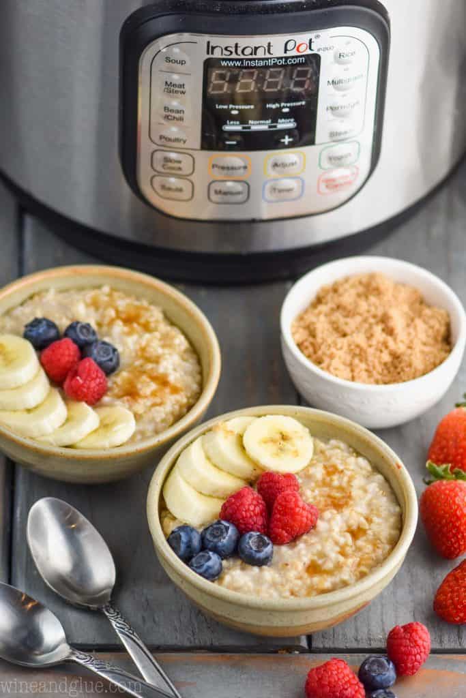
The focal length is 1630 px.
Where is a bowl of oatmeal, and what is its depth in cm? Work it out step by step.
Pixel: (311, 556)
Opposite edges: (147, 504), (413, 531)
Apparent size = √((413 - 147)² + (531 - 504)²) = 267 px
Real size ≈ 12.8 cm
Distance = focal length · real size / apparent size = 1630 · 12.8 / 267 = 78.1 cm
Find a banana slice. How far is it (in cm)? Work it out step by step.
Pixel: (206, 472)
Opposite edges: (181, 454), (232, 493)
Apparent size = √((232 - 181)² + (493 - 454)²) = 64 px
Real size ≈ 3.1 cm
Distance = focal length · real size / apparent size = 1630 · 3.1 / 64 = 79.0 cm
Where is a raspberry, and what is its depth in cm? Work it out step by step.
Pixel: (409, 647)
Opposite edges: (404, 675), (413, 622)
Apparent size = √((413 - 404)² + (675 - 622)²) = 54 px
Real size ≈ 2.5 cm
Distance = focal length · real size / apparent size = 1630 · 2.5 / 54 = 75.5 cm
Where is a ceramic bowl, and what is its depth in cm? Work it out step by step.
Pixel: (290, 609)
Opposite edges: (190, 598), (405, 468)
Apparent size = √((405 - 190)² + (598 - 468)²) = 251 px
Real size ≈ 11.6 cm
Distance = focal length · real size / apparent size = 1630 · 11.6 / 251 = 75.3 cm
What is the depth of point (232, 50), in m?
0.809
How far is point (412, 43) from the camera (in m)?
0.843
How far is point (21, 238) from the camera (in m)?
0.973
